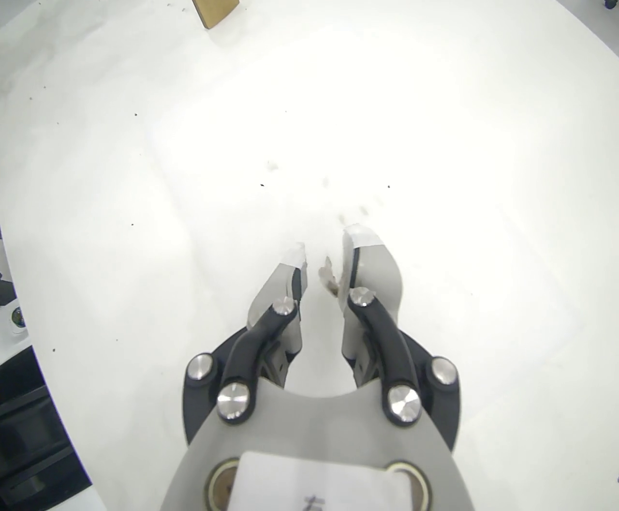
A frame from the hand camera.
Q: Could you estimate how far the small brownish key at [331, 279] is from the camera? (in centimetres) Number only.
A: 14.9
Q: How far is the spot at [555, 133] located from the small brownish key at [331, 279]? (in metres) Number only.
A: 0.205
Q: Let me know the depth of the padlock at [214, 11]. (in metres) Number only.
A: 0.196
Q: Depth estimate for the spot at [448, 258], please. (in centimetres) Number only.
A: 14.9
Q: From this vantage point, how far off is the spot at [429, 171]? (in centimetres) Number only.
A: 16.2
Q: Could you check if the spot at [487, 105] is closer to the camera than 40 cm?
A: Yes.
